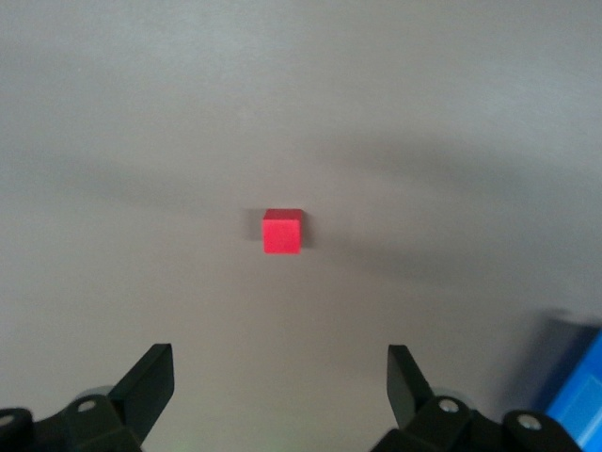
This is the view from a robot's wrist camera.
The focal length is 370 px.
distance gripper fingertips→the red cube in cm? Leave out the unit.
18.4
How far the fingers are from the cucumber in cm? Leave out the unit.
Not in view.
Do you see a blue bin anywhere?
Yes.
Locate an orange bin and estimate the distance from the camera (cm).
Not visible.
